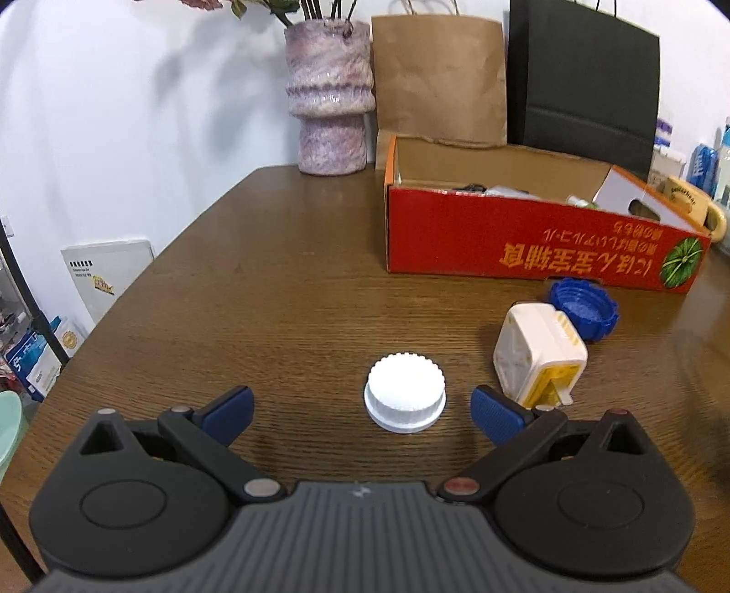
the spot at <237, 340> camera distance (inches):
8.2
point-to-point distance the spot at <289, 525>–the spot at <460, 205> (inches):
8.5
distance from the spot at <237, 340> to the spot at <461, 345> (inches):
5.5
the spot at <461, 345> depth value (inches):
7.9
sensor-to-spot at <117, 276> distance (inches):
30.7
the spot at <214, 277> depth from viewpoint (inches):
10.6
camera distance difference the spot at <460, 205> vs the spot at <289, 525> (inches):
6.7
the spot at <214, 56> depth estimate (inches):
18.1
